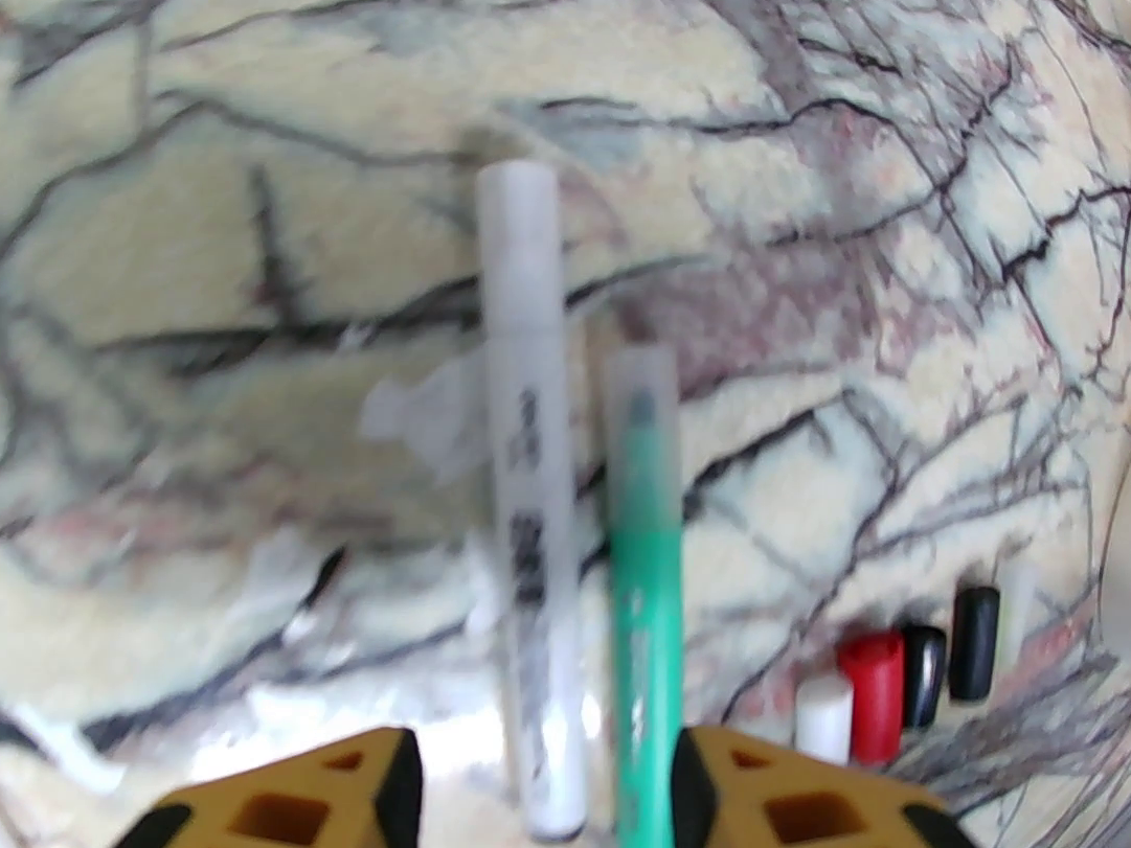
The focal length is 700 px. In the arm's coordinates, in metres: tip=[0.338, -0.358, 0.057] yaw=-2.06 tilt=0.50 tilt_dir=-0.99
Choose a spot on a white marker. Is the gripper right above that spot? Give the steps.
White marker: at (519, 191)
Going straight down, the gripper lands at: (453, 626)
Gap right in the picture ≈ 0.009 m
Gap up in the picture ≈ 0.084 m
Picture right, in the arm's axes = (cos(yaw), sin(yaw)) = (cos(-2.06), sin(-2.06)) = (-0.470, -0.883)
Picture up, in the arm's axes = (-sin(yaw), cos(yaw)) = (0.883, -0.470)
Move = gap right × picture right + gap up × picture up = 0.009 × (-0.470, -0.883) + 0.084 × (0.883, -0.470) = (0.070, -0.047) m
Goal = tip + move = (0.338, -0.358) + (0.070, -0.047) = (0.408, -0.405) m
Length of the move = √(0.070² + (-0.047)²) = 0.084 m
Lined up (within 0.02 m)? 0.084 ≥ 0.02, so no
